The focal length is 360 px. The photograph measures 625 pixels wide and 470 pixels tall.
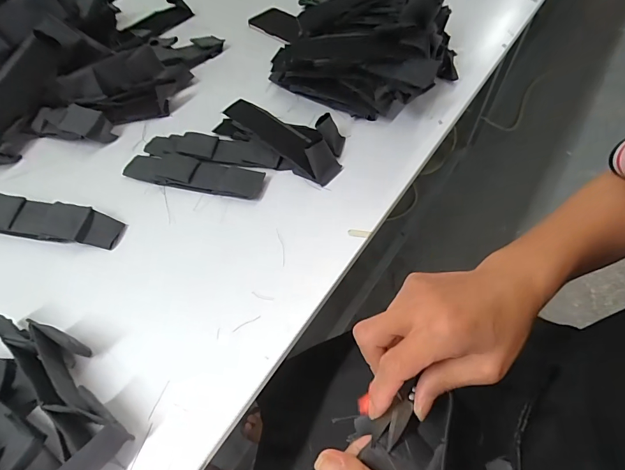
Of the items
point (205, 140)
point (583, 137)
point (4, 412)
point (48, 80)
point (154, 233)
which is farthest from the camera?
point (583, 137)

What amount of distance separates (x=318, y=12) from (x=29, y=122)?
1.649ft

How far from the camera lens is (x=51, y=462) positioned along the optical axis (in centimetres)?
29.8

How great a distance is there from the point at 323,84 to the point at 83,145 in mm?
393

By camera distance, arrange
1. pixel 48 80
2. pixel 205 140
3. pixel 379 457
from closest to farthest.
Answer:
1. pixel 379 457
2. pixel 205 140
3. pixel 48 80

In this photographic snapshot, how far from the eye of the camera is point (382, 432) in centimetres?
22.6

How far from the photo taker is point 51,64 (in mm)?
610

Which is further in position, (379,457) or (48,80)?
(48,80)

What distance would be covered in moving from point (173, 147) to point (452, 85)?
18.27 inches

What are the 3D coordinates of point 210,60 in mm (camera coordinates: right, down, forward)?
(-199, -338, 710)

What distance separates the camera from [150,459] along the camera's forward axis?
0.32m

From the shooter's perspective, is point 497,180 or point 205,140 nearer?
point 205,140

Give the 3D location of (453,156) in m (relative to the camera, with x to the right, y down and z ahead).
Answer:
(0.554, -0.309, 1.430)

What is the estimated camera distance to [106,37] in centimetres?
63.9

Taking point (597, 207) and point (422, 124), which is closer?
point (597, 207)

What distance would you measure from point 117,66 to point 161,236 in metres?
0.34

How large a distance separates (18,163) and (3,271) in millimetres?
211

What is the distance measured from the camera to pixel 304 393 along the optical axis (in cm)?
52.0

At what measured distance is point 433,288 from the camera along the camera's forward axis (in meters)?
0.23

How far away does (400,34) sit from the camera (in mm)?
495

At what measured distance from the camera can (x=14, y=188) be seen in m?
0.53

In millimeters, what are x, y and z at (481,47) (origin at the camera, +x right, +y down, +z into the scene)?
(530, -586, 1141)

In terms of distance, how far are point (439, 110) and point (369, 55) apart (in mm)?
145
